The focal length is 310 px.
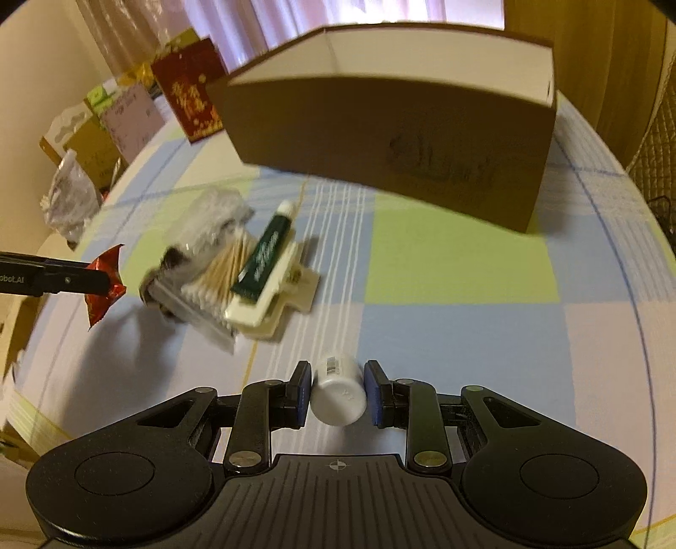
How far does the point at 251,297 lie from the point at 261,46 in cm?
153.5

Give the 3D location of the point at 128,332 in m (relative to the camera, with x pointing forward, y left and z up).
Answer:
(0.261, 0.207, -0.039)

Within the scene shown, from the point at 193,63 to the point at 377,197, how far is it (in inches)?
14.11

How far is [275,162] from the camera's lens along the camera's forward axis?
1.098 feet

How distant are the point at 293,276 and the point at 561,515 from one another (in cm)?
21.0

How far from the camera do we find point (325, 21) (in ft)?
3.476

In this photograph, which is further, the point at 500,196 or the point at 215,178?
the point at 215,178

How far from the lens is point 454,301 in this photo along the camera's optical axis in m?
0.210

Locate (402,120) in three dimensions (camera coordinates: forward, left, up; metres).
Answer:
(0.205, -0.047, 0.127)

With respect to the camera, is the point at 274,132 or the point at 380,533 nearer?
the point at 380,533

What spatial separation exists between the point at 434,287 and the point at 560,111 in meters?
0.377

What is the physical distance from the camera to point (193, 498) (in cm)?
4.2

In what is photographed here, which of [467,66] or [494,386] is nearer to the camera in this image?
[494,386]

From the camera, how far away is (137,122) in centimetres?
100.1

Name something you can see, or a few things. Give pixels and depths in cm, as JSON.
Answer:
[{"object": "cream card", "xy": [292, 292], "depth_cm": 22.3}, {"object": "brown cardboard box", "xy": [393, 139], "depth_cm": 22.5}, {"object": "green tube", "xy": [264, 258], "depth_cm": 22.1}, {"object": "small white bottle", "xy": [338, 391], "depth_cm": 11.6}]

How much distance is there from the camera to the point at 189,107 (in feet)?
1.304

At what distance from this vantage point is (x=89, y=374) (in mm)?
244

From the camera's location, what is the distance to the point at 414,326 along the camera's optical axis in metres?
0.207
